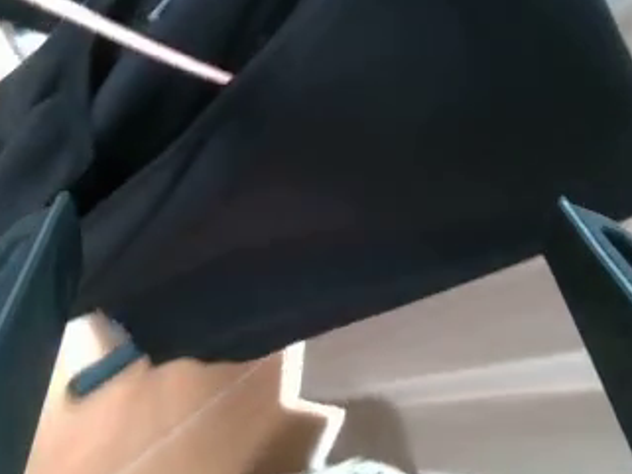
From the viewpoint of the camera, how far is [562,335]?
0.821 m

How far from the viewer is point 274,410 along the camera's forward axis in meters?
1.334

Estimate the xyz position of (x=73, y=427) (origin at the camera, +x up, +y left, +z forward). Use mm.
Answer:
(-349, 440, 1109)

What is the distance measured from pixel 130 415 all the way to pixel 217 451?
19.3cm

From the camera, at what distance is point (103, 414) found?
1142mm

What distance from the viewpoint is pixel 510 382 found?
967 millimetres

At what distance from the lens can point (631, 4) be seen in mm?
599

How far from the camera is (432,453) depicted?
112.2 centimetres

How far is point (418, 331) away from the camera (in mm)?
1062

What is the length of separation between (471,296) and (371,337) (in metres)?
0.267

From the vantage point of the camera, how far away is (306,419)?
1367mm

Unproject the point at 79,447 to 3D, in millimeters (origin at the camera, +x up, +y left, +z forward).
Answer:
(-384, 428, 1107)

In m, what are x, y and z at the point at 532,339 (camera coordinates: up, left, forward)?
(-0.137, -0.287, 0.856)

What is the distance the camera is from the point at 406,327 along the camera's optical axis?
1097 millimetres
